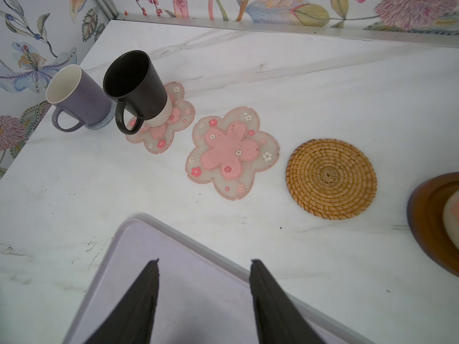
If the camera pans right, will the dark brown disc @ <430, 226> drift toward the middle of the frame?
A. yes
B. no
A.
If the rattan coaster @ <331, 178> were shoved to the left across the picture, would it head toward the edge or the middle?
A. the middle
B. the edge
A.
